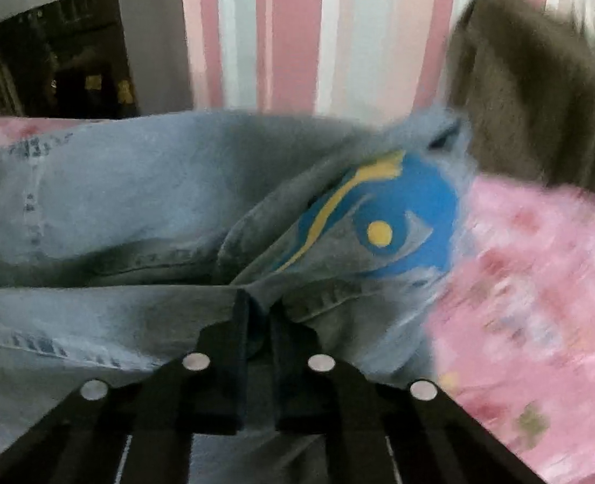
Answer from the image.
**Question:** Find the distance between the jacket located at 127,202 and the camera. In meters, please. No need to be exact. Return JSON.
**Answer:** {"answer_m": 0.17}

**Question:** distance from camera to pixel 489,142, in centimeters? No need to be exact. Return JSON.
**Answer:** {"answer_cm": 52}

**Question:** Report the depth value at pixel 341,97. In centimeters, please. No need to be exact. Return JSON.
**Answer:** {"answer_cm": 75}

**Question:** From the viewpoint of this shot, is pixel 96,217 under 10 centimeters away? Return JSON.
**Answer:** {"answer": false}

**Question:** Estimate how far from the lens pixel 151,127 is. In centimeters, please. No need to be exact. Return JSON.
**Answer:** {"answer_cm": 19}

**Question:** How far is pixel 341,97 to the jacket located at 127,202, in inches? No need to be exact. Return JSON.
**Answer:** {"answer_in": 28}

